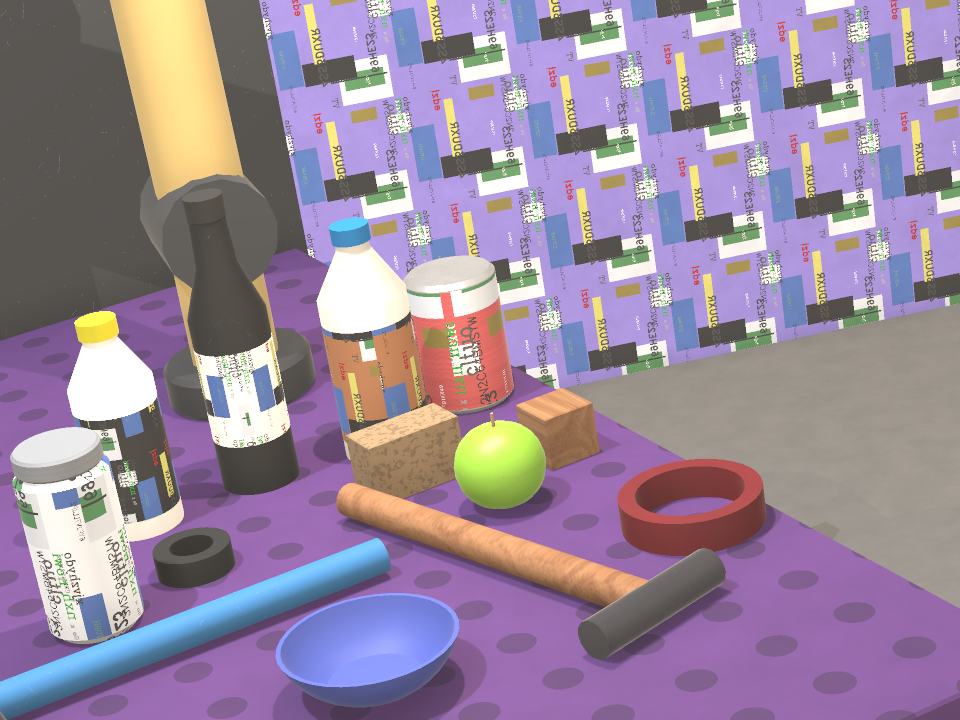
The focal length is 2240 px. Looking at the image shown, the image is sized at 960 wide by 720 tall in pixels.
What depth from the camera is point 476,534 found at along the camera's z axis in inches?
60.00

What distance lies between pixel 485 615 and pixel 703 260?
9.216ft

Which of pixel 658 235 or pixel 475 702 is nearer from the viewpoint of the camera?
pixel 475 702

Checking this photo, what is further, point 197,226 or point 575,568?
point 197,226

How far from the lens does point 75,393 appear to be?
5.332ft

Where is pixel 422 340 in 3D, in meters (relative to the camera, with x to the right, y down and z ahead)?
(-0.045, -0.015, 1.769)

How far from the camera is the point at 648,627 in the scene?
1.401 metres

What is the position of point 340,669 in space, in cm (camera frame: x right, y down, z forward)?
(-8.9, 19.6, 142.1)

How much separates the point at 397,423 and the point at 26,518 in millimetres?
302

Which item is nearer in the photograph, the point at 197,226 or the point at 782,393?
the point at 197,226

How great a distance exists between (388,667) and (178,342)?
0.696 metres

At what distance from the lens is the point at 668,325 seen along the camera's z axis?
13.957ft

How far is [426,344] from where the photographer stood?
176.7cm

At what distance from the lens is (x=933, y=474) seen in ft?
12.067

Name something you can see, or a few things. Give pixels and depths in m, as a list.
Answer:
- box (406,452): 1.643 m

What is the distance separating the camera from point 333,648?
143.1cm

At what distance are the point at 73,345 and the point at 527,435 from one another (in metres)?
0.639

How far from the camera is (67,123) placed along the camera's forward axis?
2.097 meters
